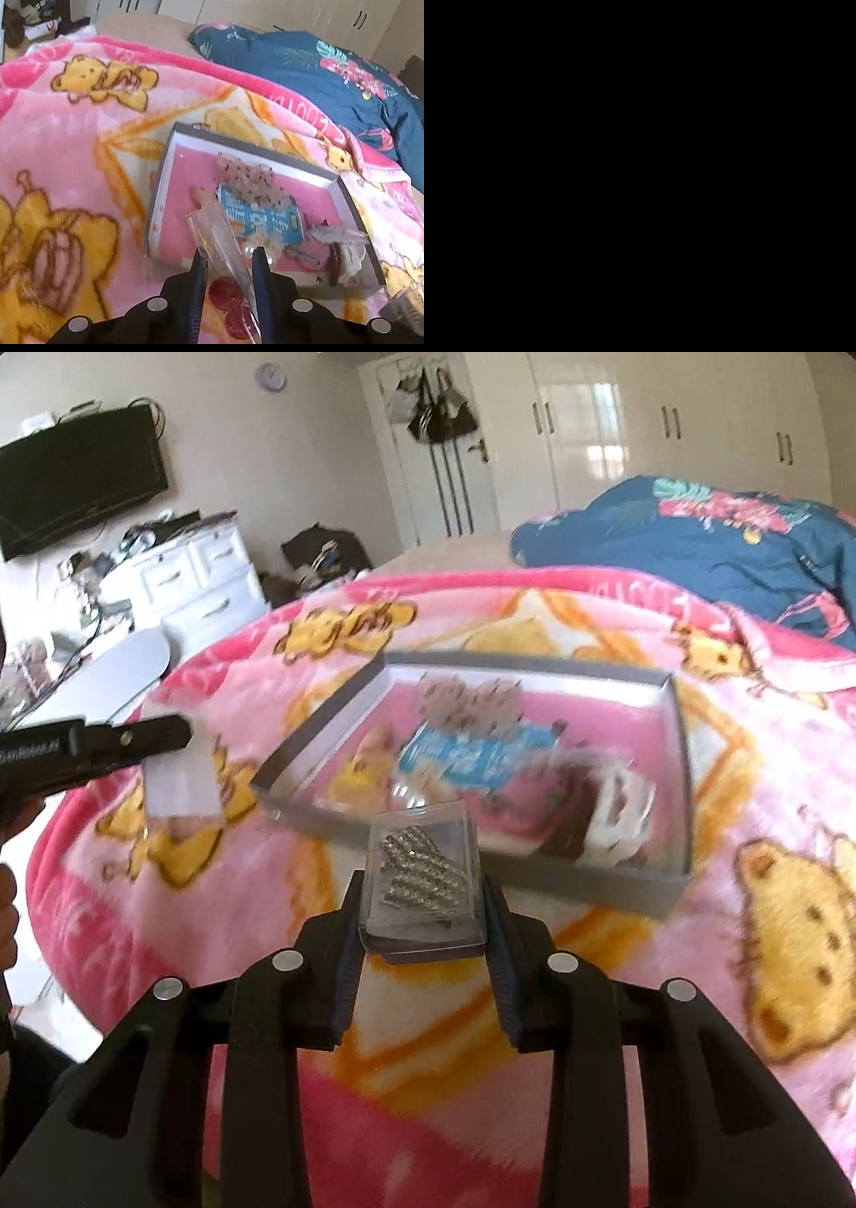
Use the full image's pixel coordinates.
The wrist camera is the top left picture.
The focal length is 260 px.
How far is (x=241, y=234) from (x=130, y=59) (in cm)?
50.4

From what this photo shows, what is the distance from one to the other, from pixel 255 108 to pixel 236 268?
507 mm

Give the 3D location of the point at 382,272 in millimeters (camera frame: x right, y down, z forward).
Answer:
(231, 133, 277)

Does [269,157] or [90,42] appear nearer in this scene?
[269,157]

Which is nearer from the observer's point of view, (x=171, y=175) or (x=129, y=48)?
(x=171, y=175)

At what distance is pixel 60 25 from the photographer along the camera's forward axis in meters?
1.475

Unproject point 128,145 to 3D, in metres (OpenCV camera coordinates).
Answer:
(-0.116, -0.038, 0.351)

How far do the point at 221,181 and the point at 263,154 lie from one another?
92 mm

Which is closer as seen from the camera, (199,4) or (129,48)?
(129,48)

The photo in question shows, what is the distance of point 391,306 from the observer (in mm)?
155

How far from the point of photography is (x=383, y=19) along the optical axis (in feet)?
6.932

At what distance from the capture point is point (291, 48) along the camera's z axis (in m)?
0.674

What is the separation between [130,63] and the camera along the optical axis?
52.2cm

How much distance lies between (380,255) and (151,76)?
569mm

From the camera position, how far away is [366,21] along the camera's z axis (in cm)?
217.9

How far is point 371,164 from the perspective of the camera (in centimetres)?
57.6

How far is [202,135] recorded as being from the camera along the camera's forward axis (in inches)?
15.25
